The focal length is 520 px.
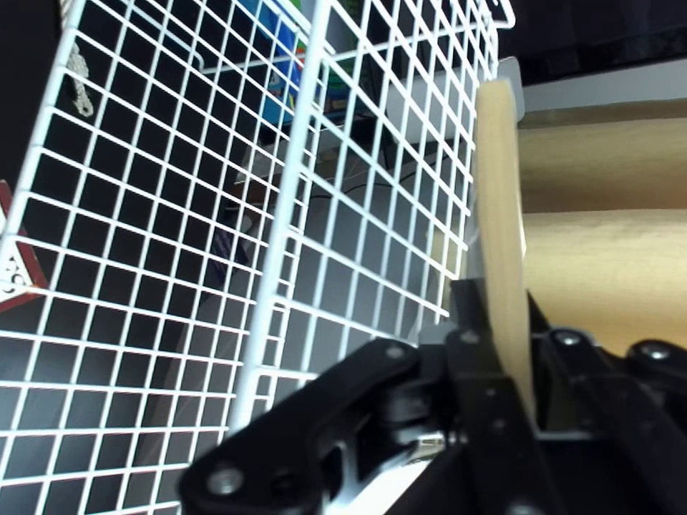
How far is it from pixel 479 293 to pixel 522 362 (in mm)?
30

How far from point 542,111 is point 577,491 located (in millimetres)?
858

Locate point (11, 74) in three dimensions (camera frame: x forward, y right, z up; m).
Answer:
(0.486, -0.288, 0.160)

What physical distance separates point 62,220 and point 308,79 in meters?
0.395

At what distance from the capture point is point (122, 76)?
0.567m

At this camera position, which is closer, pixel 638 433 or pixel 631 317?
pixel 638 433

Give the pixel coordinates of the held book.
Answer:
(499, 207)

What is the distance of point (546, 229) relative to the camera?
0.528m

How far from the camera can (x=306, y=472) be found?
3.43 inches

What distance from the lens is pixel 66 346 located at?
512 mm

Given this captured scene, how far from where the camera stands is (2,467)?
0.312 metres

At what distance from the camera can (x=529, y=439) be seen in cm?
8.3

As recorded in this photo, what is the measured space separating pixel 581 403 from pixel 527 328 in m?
0.032

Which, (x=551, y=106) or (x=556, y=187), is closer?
(x=556, y=187)

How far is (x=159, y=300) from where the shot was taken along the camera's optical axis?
0.591 m

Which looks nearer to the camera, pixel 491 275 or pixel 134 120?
pixel 491 275

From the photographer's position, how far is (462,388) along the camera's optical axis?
98 mm

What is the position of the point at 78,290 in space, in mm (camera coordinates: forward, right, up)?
(525, -251, -31)
